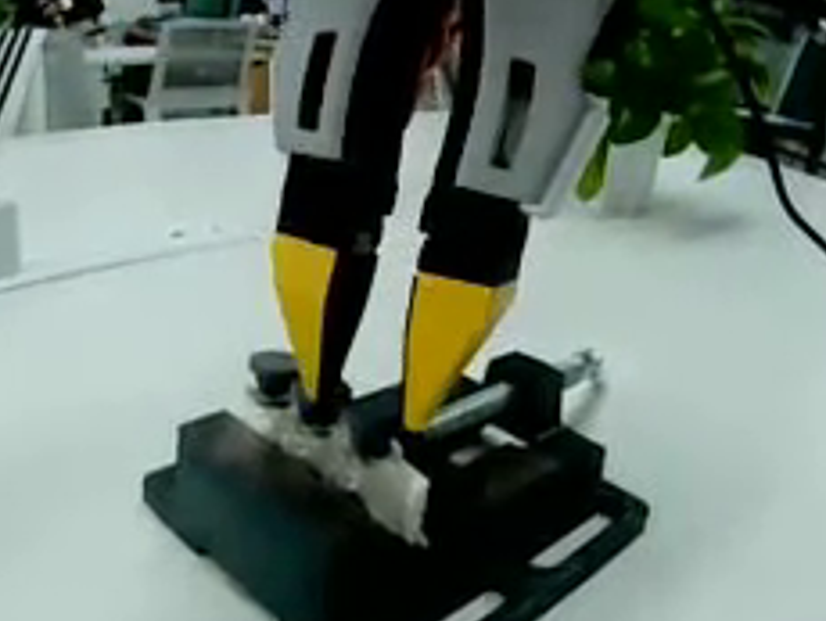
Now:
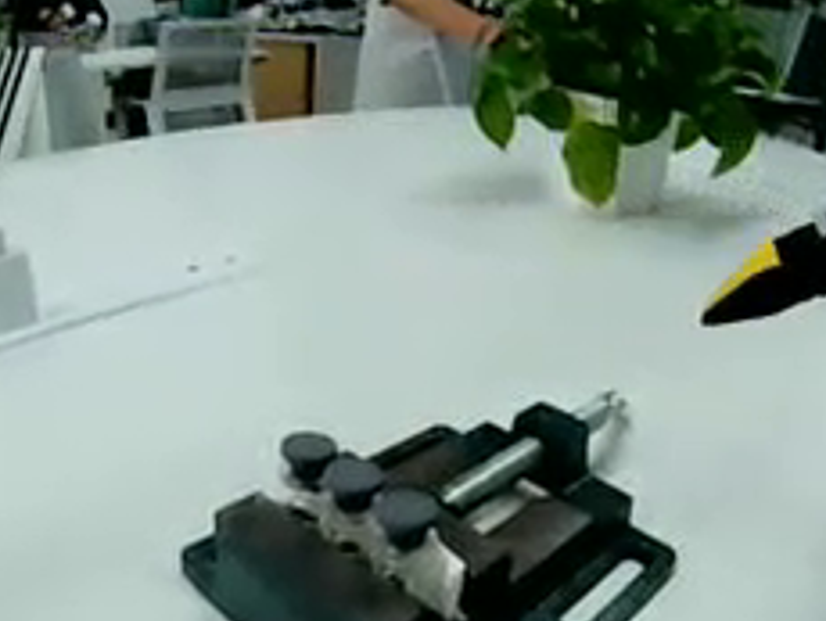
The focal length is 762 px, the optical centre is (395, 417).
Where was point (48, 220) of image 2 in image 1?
[39, 186]
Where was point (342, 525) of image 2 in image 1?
[306, 438]
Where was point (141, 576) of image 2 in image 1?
[105, 505]
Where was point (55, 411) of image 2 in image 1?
[31, 353]
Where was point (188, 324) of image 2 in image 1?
[170, 284]
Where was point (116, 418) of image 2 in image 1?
[91, 361]
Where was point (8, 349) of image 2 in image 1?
out of view
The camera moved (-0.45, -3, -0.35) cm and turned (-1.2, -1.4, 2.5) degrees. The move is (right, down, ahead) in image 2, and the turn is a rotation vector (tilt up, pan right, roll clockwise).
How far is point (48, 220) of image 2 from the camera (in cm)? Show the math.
In image 1: (39, 186)
Lens distortion: too large to triangulate
Depth by eye ≈ 68.2 cm
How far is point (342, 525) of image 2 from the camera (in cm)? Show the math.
In image 1: (306, 438)
Lens distortion: small
Corrected for the turn = (306, 438) rotated by (1.2, 1.4, -2.5) degrees = (325, 425)
Parallax in y = 425 − 525 = -100 px
Pixels from centre = 425 − 417 = 8 px
Depth = (focal length × move down − pixels from centre × move ahead) / parallax = (762 × (-3) − 8 × (-0.35)) / (-100) = (-2286 − (-2.8)) / (-100) = -2283.2 / (-100) = 22.8 cm
